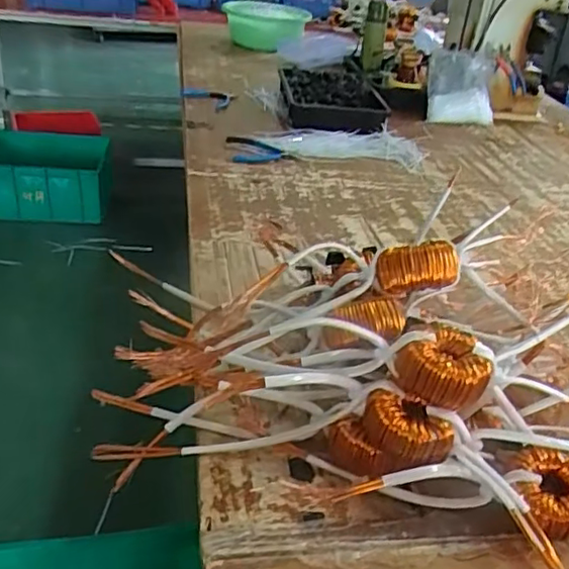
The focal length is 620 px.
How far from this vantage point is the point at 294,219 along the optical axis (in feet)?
3.590

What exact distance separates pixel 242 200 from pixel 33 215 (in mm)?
1764

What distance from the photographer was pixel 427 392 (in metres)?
0.531

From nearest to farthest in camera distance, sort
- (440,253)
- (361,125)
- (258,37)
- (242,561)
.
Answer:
(242,561)
(440,253)
(361,125)
(258,37)

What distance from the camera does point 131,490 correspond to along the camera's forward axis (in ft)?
4.983

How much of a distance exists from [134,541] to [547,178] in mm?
1174

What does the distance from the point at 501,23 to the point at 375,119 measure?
612 millimetres

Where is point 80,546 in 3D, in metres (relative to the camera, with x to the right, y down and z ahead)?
(-0.361, 0.462, 1.095)

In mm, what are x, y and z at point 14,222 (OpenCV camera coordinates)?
(-1108, -253, 2568)

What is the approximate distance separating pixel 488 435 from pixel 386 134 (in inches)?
43.27

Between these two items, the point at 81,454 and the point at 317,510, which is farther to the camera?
the point at 81,454

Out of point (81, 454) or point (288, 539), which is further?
point (81, 454)

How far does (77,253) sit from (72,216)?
301mm

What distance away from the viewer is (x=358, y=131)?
1.531 metres

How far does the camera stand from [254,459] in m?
0.594

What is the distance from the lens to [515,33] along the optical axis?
72.23 inches

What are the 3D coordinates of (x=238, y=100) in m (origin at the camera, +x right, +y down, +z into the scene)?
(-0.127, -0.501, 1.709)

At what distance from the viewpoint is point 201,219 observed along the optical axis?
1.022 m

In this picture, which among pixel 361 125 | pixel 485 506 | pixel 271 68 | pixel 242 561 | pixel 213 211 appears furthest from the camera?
pixel 271 68

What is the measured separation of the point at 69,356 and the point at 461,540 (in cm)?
139.1

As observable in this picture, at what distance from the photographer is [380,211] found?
3.808 ft

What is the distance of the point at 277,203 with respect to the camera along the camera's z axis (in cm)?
113.1

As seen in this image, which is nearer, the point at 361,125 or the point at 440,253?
the point at 440,253
